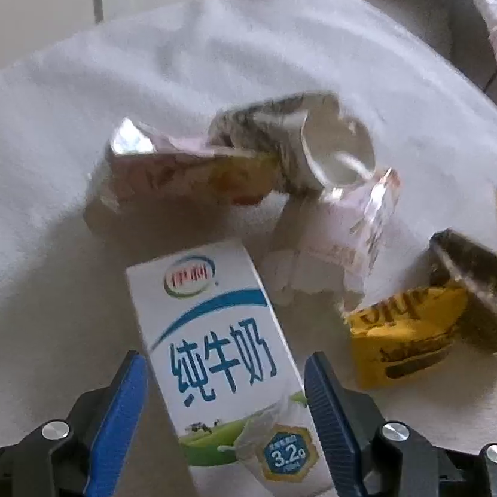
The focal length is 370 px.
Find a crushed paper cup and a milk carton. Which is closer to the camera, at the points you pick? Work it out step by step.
Crushed paper cup: at (323, 149), depth: about 15.5 cm
Milk carton: at (223, 368), depth: about 12.3 cm
Depths: 12.3 < 15.5
Closer to the camera: milk carton
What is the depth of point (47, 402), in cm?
14.9
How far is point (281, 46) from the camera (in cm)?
27.4
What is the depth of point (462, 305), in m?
0.14
